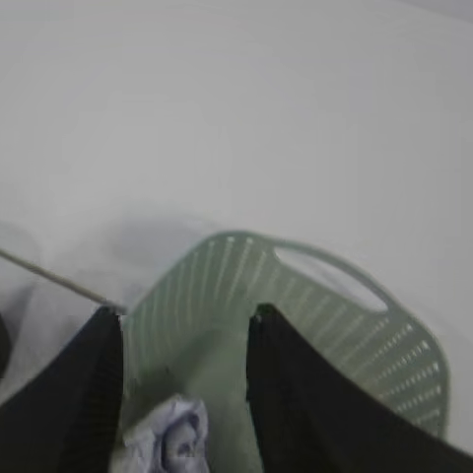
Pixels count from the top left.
In this picture, how far from the camera is the sage green basket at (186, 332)? [inches]
Answer:
~12.7 inches
For the sage green basket, give the up-or-down offset from the gripper's boresight in the wrist image. [inches]
Answer:
5.1 inches down
Relative to my fingertips, how far to the side is the sage green basket? [inches]
Answer:
0.2 inches to the right
